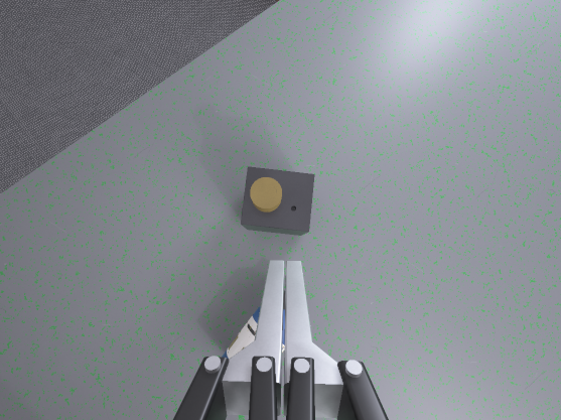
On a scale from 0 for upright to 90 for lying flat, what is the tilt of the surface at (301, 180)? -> 90°.
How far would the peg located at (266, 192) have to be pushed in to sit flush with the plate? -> 21 millimeters.
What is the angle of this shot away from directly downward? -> 9°.
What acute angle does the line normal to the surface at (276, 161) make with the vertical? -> 0°.
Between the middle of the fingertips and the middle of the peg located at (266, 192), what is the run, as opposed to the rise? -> 63 millimeters.
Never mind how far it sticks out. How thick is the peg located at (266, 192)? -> 28 millimeters.
